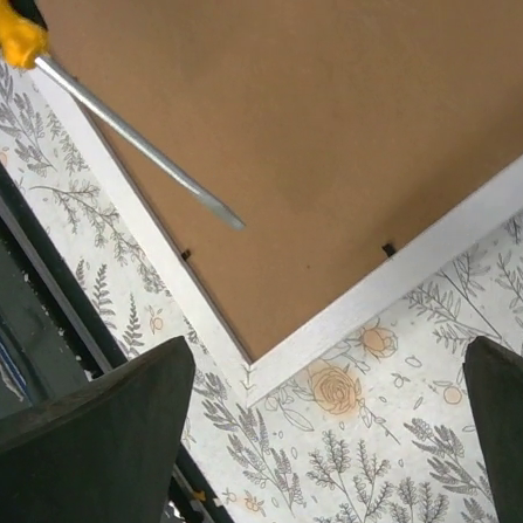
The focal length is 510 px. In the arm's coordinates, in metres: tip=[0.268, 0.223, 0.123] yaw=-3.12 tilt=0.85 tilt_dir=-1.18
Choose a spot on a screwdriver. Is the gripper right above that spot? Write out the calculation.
Screwdriver: at (20, 38)
Spot straight below the gripper: (420, 300)
Gap right in the picture ≈ -0.104 m
Gap up in the picture ≈ 0.100 m
Picture right, in the arm's axes = (cos(yaw), sin(yaw)) = (cos(-3.12), sin(-3.12)) = (-1.000, -0.022)
Picture up, in the arm's axes = (-sin(yaw), cos(yaw)) = (0.022, -1.000)
Move = gap right × picture right + gap up × picture up = -0.104 × (-1.000, -0.022) + 0.100 × (0.022, -1.000) = (0.106, -0.098) m
Goal = tip + move = (0.268, 0.223) + (0.106, -0.098) = (0.374, 0.125) m
Length of the move = √(0.106² + (-0.098)²) = 0.144 m
Lined up (within 0.02 m)? 0.144 ≥ 0.02, so no
